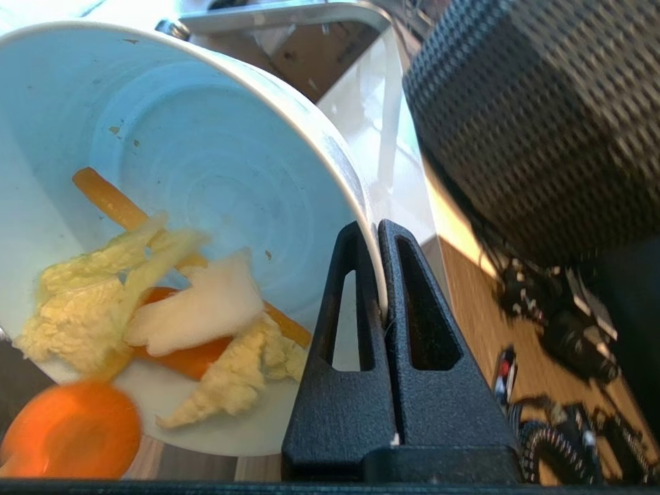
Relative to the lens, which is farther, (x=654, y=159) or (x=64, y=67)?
(x=654, y=159)

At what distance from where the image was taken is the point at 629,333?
0.67 metres

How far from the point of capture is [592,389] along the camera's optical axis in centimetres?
46.0

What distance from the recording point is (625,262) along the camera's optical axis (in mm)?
734

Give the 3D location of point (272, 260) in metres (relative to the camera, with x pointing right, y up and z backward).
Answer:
(-0.021, -0.005, -0.168)

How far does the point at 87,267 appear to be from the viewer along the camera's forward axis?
0.480ft

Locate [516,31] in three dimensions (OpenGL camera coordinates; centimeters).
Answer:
(17.0, 19.5, -39.6)

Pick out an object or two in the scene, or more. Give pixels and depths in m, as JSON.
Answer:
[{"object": "dark woven basket", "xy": [592, 103], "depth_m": 0.372}, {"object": "scraps", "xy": [173, 317], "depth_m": 0.153}]

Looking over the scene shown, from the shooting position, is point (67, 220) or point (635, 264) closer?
point (67, 220)

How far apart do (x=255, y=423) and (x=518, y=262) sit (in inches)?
15.13

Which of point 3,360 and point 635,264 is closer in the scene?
point 3,360

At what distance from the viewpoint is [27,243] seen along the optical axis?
0.470 ft

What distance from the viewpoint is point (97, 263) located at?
0.15 metres

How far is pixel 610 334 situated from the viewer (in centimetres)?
48.9

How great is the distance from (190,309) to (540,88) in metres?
0.38

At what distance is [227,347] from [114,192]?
0.07 meters

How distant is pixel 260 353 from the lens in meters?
0.16

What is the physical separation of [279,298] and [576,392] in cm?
38.5
